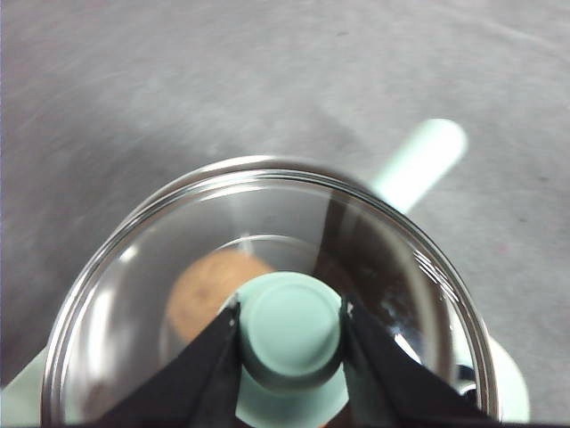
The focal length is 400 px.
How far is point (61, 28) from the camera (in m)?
0.372
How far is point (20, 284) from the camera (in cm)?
29.1
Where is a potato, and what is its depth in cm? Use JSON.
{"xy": [207, 286], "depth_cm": 17.5}
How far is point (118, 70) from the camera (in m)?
0.363
